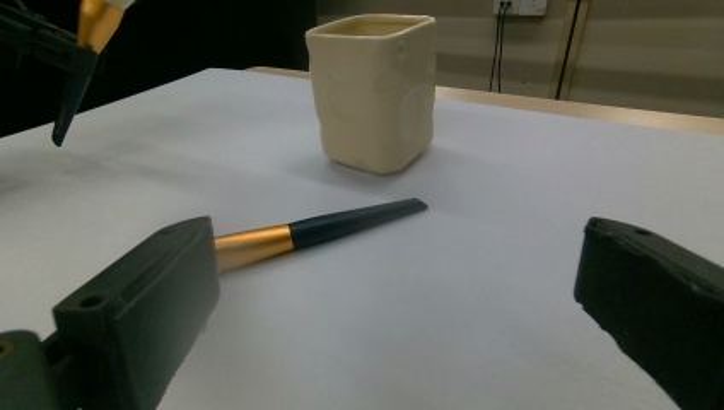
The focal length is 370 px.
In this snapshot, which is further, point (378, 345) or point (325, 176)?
point (325, 176)

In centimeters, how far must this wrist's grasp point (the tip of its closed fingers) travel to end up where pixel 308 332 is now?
10.3

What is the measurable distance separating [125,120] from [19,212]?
20.0cm

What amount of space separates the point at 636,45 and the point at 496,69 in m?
0.433

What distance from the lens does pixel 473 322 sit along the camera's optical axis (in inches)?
7.30

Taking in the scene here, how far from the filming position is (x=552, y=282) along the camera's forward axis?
0.201 meters

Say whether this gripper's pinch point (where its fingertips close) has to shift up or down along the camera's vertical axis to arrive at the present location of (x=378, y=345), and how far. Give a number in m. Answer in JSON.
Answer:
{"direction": "down", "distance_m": 0.062}

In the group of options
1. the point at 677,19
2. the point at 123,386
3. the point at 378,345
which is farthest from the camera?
the point at 677,19

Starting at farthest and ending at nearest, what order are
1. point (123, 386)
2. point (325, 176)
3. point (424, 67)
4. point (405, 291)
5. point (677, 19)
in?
point (677, 19) → point (325, 176) → point (424, 67) → point (405, 291) → point (123, 386)

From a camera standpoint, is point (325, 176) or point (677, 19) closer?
point (325, 176)

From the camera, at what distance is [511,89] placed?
4.696 feet

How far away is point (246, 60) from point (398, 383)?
1.180 meters

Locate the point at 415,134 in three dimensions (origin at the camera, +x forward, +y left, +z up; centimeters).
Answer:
(30.0, -4.4, 5.7)

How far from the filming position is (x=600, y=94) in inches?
51.06

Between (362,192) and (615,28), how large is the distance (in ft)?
4.337

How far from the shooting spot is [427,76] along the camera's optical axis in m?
0.290

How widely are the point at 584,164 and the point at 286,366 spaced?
26.9 cm

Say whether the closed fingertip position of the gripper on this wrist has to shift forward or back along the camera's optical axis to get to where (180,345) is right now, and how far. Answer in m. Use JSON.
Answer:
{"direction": "back", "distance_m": 0.040}

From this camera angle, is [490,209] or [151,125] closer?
[490,209]

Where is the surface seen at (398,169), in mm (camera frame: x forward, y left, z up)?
(301, -30, 28)

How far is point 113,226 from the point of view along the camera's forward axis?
0.919ft

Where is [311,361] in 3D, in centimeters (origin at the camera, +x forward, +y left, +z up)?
(17.5, 2.4, -7.4)

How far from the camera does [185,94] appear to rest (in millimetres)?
541

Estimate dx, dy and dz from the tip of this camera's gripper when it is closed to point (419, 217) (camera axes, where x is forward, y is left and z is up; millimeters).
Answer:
(145, -31, -3)

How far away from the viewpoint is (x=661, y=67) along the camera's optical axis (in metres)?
1.166

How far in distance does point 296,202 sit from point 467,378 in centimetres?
17.6

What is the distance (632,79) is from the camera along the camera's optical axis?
1223 millimetres
